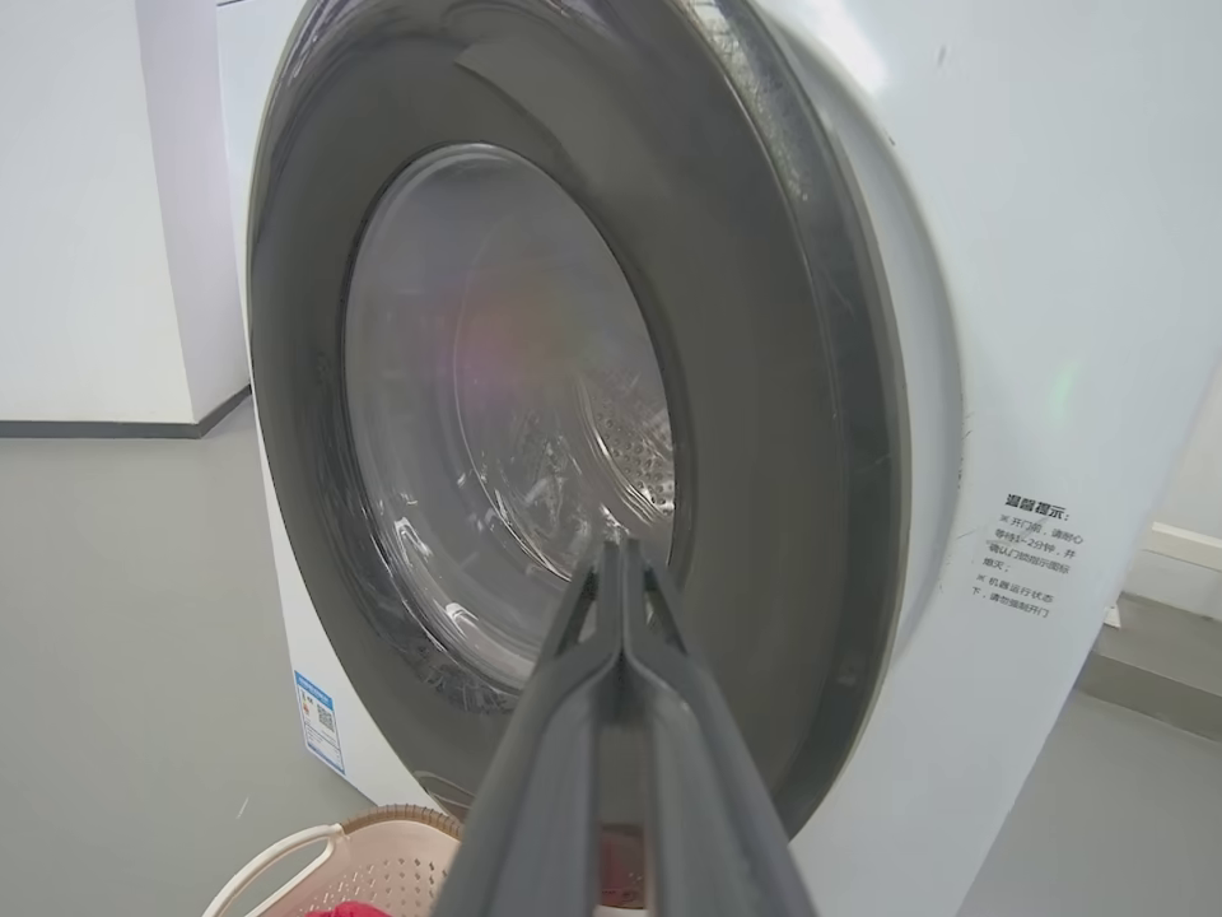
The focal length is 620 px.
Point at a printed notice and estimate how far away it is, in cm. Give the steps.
Location: (1035, 545)
Endpoints: (1012, 609), (1047, 502)
Apparent size = sqrt((1047 - 1012)**2 + (609 - 502)**2) = 113 px
Physical size ~ 4.7 cm
Distance from the camera = focal length * physical size / apparent size = 620 * 4.7 / 113 = 25.8 cm
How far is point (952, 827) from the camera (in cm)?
29.9
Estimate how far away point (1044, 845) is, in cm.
67.1
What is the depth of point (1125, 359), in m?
0.210
